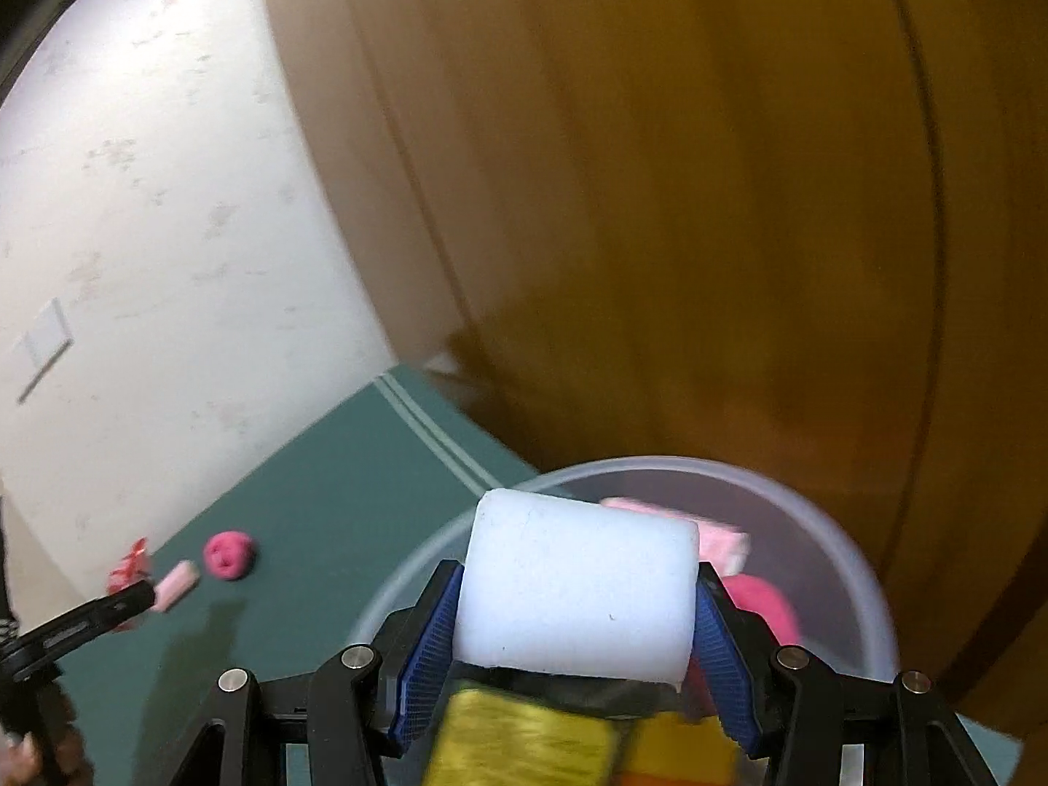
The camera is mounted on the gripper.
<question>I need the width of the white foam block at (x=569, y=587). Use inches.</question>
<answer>Approx. 2.2 inches</answer>
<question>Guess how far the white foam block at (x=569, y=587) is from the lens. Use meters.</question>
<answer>Approx. 0.103 meters</answer>
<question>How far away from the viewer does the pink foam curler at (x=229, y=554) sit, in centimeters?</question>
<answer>Approx. 30.7 centimeters</answer>
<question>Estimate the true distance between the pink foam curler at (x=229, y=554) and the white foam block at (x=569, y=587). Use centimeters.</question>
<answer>Approx. 36.8 centimeters</answer>
